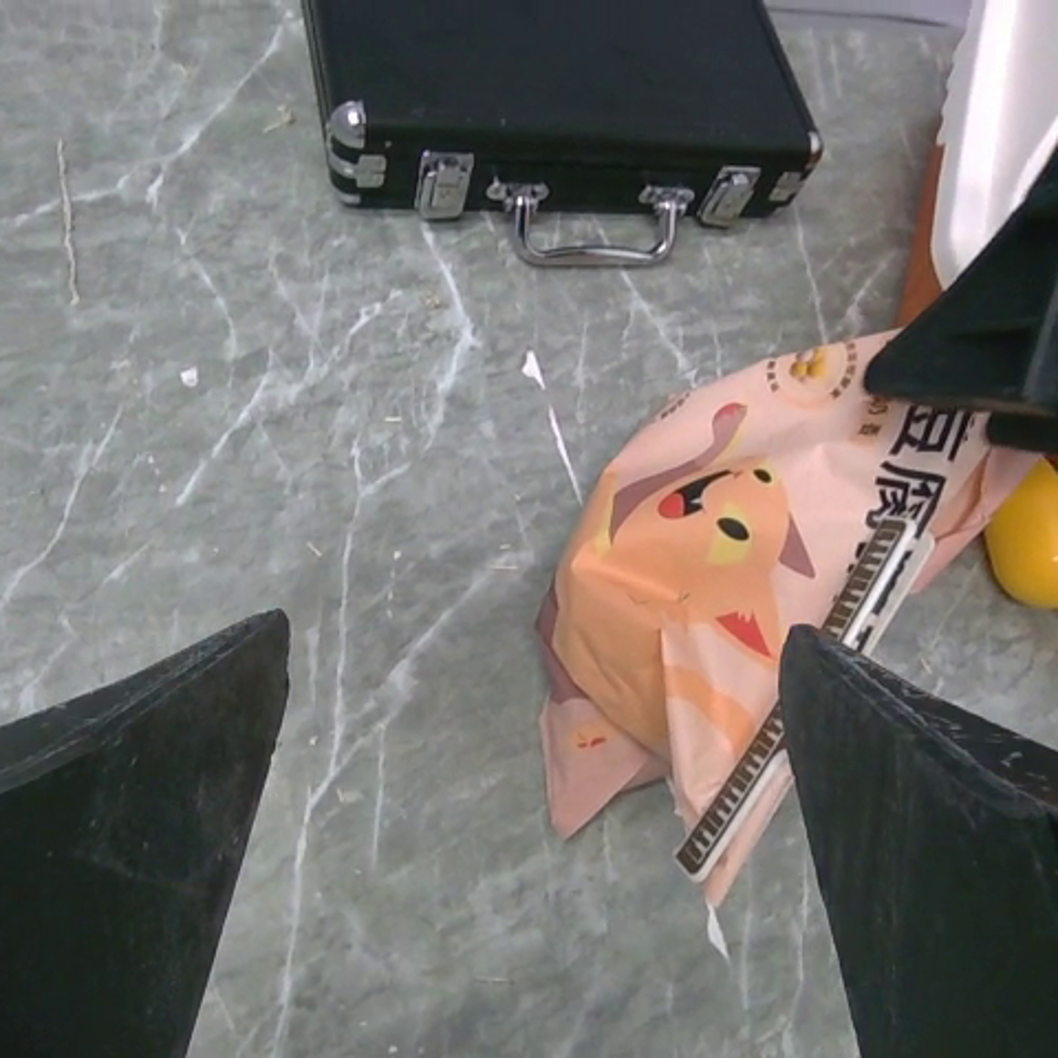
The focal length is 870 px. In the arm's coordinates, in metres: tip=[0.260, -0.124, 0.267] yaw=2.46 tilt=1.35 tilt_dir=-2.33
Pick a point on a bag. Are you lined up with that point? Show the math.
Bag: at (728, 523)
Where the gripper would land if lowered vertically: (377, 823)
Error right in the picture ~ 0.114 m
Error up in the picture ~ 0.104 m
Picture right, in the arm's axes = (cos(yaw), sin(yaw)) = (cos(2.46), sin(2.46)) = (-0.777, 0.630)
Picture up, in the arm's axes = (-sin(yaw), cos(yaw)) = (-0.630, -0.777)
Move = error right * picture right + error up * picture up = 0.114 * (-0.777, 0.630) + 0.104 * (-0.630, -0.777) = (-0.154, -0.009) m
New position = tip + move = (0.260, -0.124) + (-0.154, -0.009) = (0.106, -0.133) m
Distance to move = sqrt((-0.154)**2 + (-0.009)**2) = 0.154 m
Lined up (within 0.02 m)? 0.154 >= 0.02, so no
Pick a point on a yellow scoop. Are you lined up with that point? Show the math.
Yellow scoop: at (1050, 563)
Where the gripper would land if lowered vertically: (377, 823)
Error right in the picture ~ 0.346 m
Error up in the picture ~ 0.147 m
Picture right, in the arm's axes = (cos(yaw), sin(yaw)) = (cos(2.46), sin(2.46)) = (-0.777, 0.630)
Picture up, in the arm's axes = (-sin(yaw), cos(yaw)) = (-0.630, -0.777)
Move = error right * picture right + error up * picture up = 0.346 * (-0.777, 0.630) + 0.147 * (-0.630, -0.777) = (-0.361, 0.104) m
New position = tip + move = (0.260, -0.124) + (-0.361, 0.104) = (-0.101, -0.020) m
Distance to move = sqrt((-0.361)**2 + 0.104**2) = 0.376 m
Lined up (within 0.02 m)? 0.376 >= 0.02, so no
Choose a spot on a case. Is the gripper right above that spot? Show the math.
Case: at (664, 109)
Where the gripper would land if lowered vertically: (377, 823)
Error right in the picture ~ 0.115 m
Error up in the picture ~ 0.393 m
Picture right, in the arm's axes = (cos(yaw), sin(yaw)) = (cos(2.46), sin(2.46)) = (-0.777, 0.630)
Picture up, in the arm's axes = (-sin(yaw), cos(yaw)) = (-0.630, -0.777)
Move = error right * picture right + error up * picture up = 0.115 * (-0.777, 0.630) + 0.393 * (-0.630, -0.777) = (-0.337, -0.233) m
New position = tip + move = (0.260, -0.124) + (-0.337, -0.233) = (-0.077, -0.357) m
Distance to move = sqrt((-0.337)**2 + (-0.233)**2) = 0.410 m
Lined up (within 0.02 m)? 0.410 >= 0.02, so no
